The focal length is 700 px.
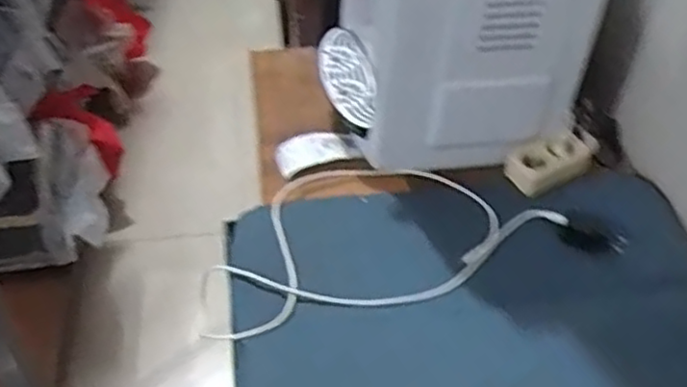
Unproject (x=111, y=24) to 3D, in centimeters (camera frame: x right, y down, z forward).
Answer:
(-71.4, -51.9, 214.1)

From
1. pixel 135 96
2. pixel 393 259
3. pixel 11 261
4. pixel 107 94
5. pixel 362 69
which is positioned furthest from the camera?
pixel 135 96

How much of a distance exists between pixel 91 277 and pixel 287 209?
94.7 centimetres

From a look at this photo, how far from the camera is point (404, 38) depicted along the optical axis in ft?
2.900

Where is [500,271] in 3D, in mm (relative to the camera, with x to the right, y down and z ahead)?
(196, 98, 868)

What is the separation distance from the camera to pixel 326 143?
1.026 m

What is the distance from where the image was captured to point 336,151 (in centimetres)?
102.0

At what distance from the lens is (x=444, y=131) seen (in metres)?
0.965

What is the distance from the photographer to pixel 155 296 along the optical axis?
171.0 centimetres

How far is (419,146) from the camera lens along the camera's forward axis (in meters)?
0.983

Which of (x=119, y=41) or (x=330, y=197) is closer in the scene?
(x=330, y=197)

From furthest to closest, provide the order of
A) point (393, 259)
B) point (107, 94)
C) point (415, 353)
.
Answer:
1. point (107, 94)
2. point (393, 259)
3. point (415, 353)

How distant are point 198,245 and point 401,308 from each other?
106.4cm

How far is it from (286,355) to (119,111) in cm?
155.3

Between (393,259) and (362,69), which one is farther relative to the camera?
(362,69)

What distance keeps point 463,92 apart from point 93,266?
3.771 feet

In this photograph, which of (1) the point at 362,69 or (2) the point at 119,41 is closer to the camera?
(1) the point at 362,69

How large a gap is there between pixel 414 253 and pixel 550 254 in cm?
17.3

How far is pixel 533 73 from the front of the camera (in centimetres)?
91.0

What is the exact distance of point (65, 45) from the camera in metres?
2.060

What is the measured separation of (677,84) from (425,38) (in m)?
0.350

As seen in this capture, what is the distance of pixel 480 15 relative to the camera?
83.5cm

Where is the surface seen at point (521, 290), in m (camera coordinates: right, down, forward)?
(0.217, 0.118, 0.847)
